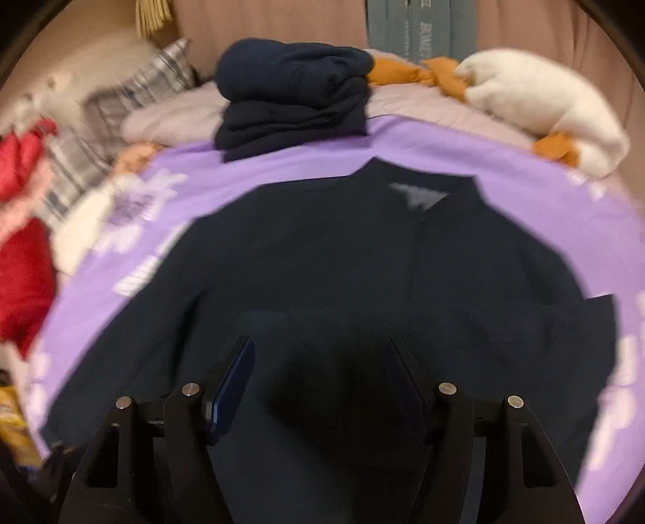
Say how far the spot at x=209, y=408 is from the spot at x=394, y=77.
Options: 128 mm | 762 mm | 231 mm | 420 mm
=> 762 mm
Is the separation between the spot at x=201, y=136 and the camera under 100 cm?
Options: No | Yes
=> Yes
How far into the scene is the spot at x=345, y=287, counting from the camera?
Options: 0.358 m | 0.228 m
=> 0.228 m
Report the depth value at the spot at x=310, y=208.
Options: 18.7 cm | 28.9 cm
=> 28.9 cm
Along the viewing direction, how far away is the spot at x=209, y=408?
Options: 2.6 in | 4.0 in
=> 2.6 in
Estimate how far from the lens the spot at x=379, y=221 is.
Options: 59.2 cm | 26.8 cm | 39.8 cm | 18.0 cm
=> 26.8 cm
